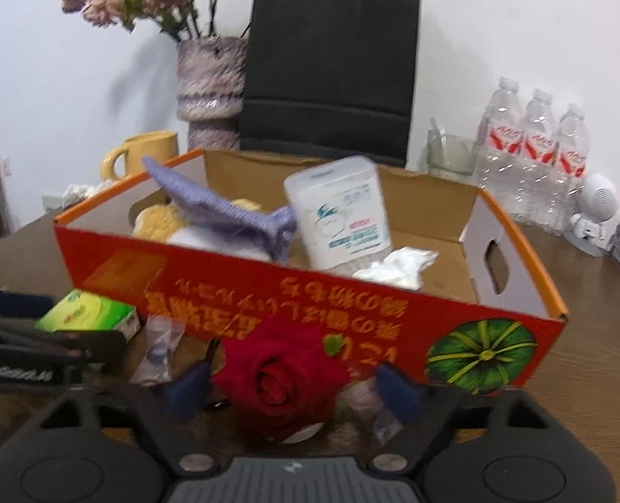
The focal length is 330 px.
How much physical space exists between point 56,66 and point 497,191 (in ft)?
3.962

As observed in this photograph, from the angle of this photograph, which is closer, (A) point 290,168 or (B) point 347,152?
(A) point 290,168

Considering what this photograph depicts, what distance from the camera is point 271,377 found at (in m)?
0.127

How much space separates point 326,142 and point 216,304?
1.142 ft

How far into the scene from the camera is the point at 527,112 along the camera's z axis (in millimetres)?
407

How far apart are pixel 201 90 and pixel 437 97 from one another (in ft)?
1.247

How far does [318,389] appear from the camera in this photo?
128mm

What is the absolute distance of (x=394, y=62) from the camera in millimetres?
375

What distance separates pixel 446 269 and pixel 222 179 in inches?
10.81

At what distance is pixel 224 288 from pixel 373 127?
1.142ft

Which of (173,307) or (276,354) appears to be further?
(173,307)

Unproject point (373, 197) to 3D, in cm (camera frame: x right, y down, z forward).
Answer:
(4.3, -3.7, 22.2)

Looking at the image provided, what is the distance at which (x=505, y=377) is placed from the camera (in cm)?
14.8

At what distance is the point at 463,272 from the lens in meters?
0.296

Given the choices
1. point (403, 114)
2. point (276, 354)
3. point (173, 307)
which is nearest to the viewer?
point (276, 354)

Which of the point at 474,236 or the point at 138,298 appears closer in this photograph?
the point at 138,298

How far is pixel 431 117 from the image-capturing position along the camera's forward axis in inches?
19.48

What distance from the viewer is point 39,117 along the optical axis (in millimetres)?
788

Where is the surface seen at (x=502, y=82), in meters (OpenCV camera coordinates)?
(0.297, -0.270, 0.398)

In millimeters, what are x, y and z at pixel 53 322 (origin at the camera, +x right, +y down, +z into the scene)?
(-170, 42, 167)

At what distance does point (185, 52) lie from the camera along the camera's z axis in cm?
44.4

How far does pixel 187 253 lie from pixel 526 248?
0.213 m

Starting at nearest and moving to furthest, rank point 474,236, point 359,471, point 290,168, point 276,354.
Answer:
point 359,471 < point 276,354 < point 474,236 < point 290,168
